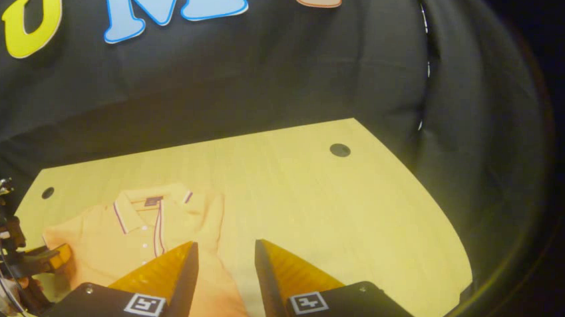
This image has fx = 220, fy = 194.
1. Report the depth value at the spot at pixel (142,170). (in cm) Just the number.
47
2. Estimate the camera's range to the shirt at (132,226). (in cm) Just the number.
31
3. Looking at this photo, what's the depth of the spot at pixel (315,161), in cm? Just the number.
52
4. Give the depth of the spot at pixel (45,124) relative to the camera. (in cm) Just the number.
33
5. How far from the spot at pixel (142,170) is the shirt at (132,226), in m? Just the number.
0.21
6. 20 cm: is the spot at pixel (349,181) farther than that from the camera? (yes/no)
yes
